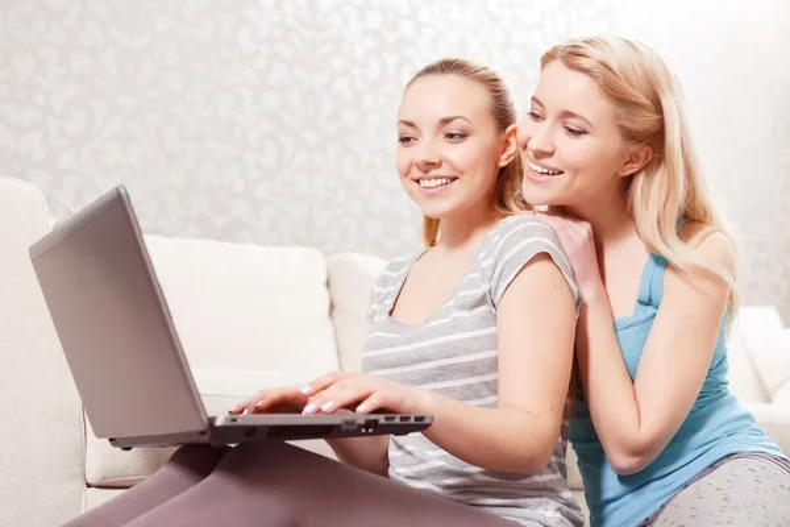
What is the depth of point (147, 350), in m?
0.881
